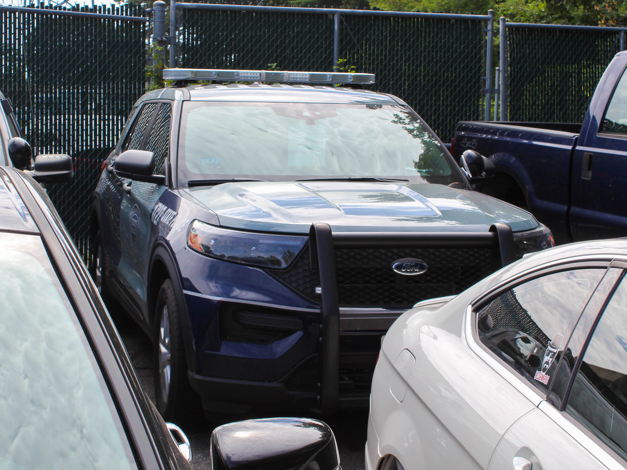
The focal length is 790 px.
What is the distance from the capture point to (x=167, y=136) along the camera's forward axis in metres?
5.14

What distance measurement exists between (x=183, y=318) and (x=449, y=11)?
21837 millimetres

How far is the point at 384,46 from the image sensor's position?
9779 millimetres

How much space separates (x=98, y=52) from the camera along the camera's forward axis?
893 cm

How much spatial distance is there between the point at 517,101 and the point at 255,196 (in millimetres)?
6905

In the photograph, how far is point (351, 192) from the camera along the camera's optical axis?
4484 millimetres

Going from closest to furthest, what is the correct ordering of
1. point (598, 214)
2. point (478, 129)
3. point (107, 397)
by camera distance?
point (107, 397), point (598, 214), point (478, 129)

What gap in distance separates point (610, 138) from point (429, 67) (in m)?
4.35

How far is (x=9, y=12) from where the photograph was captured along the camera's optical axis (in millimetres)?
8562

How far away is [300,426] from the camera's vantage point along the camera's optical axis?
1.82 meters

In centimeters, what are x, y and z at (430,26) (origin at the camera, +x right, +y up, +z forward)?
(146, 261, 986)

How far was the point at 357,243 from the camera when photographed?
3.72m

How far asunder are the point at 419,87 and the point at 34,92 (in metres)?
4.59

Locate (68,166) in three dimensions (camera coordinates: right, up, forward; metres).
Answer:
(-1.62, 0.45, 5.25)

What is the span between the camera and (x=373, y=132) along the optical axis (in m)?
5.33

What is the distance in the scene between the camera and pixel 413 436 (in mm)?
2451

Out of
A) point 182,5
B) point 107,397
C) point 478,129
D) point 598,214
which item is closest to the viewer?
point 107,397

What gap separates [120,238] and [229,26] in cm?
442

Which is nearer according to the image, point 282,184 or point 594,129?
point 282,184

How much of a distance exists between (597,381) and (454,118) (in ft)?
27.9

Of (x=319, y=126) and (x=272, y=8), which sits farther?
(x=272, y=8)

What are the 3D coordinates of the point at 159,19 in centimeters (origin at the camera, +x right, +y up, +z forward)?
(-171, 239, 877)
